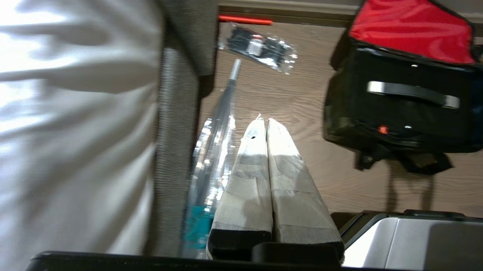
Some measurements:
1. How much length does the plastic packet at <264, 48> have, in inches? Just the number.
9.5
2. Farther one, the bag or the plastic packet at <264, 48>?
plastic packet
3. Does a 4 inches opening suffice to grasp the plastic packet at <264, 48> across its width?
yes
